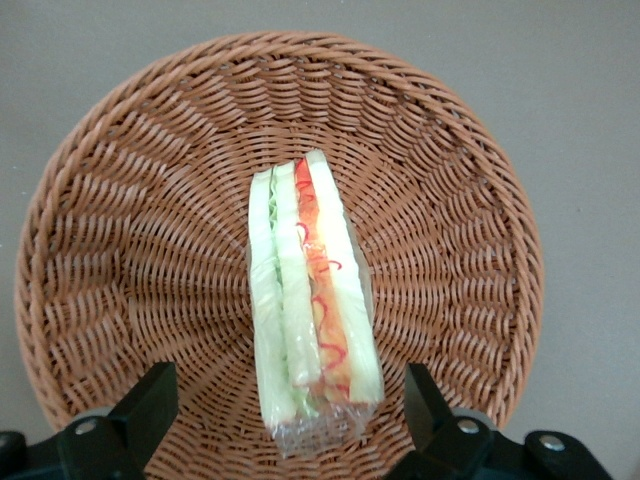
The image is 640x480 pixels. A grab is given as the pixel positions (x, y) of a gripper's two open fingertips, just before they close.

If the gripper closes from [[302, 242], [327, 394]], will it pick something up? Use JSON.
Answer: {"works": false, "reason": "finger_hits_object"}

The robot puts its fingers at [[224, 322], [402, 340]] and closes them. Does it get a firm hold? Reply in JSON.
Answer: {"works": true}

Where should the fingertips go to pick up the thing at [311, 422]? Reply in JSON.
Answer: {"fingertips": [[237, 330], [391, 308]]}

